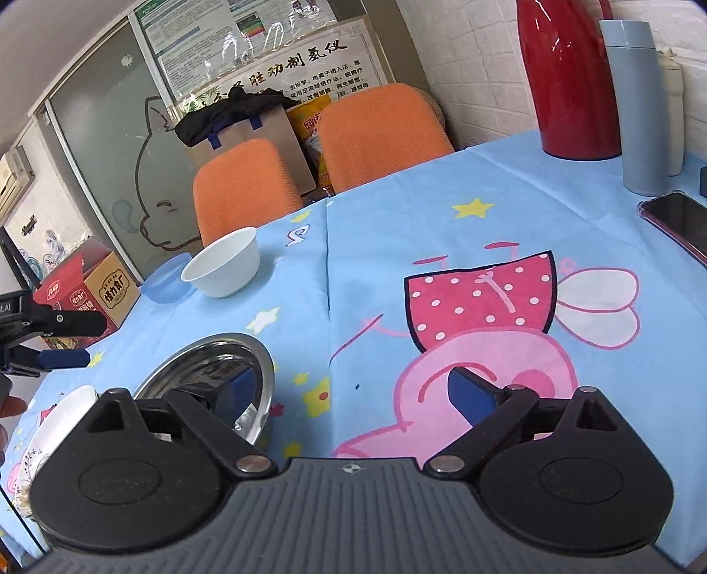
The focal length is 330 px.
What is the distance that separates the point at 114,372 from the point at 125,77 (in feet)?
4.920

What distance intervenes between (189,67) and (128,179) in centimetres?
64.6

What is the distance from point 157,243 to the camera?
1.520 metres

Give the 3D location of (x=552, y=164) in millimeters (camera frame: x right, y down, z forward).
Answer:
(255, -159, 347)

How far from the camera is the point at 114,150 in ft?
4.003

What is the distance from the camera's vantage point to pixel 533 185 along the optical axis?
322 mm

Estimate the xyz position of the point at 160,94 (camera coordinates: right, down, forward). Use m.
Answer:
(-0.879, -0.878, 1.110)

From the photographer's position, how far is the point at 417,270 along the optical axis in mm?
277

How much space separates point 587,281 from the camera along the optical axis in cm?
18.7

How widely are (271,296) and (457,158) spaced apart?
35.3cm

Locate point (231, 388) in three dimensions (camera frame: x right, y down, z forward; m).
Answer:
(-0.042, 0.034, 0.104)

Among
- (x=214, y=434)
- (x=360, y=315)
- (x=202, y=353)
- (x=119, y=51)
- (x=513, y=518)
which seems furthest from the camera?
(x=119, y=51)

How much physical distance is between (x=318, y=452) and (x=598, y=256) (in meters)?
0.237

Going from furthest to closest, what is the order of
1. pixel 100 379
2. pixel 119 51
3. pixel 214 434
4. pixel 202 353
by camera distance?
pixel 119 51 → pixel 100 379 → pixel 202 353 → pixel 214 434

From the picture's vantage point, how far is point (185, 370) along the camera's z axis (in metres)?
0.213

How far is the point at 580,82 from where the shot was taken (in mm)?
272

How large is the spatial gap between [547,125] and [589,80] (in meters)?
0.098

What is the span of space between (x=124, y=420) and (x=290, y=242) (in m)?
0.390

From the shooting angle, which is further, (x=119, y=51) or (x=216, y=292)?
(x=119, y=51)

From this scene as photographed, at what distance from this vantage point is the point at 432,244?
30.2 centimetres

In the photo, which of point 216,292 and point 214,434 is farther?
point 216,292

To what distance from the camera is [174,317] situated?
0.399 m

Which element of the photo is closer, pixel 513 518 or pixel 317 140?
pixel 513 518
